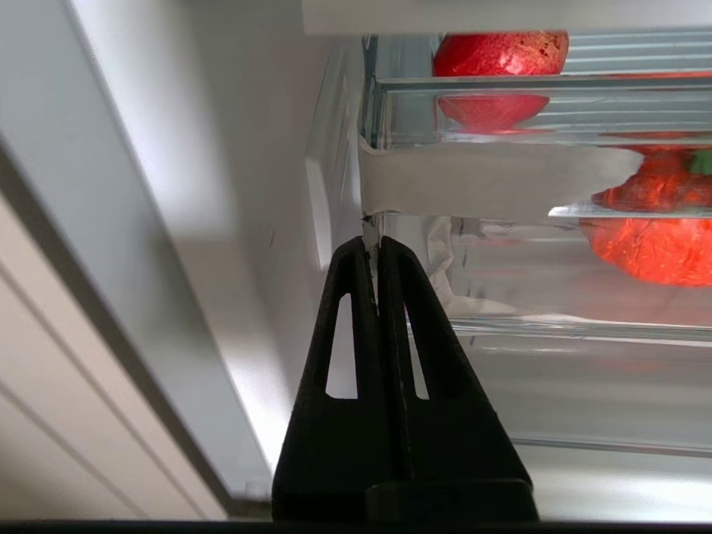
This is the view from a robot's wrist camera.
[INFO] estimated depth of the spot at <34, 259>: 15.7 cm
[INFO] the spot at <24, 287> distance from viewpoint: 16.9 cm
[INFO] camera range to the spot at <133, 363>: 20.3 cm
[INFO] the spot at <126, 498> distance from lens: 33.3 cm
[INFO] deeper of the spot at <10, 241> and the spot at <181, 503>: The spot at <181, 503>
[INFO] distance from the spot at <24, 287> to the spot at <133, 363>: 5.4 cm
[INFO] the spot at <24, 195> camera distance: 14.2 cm
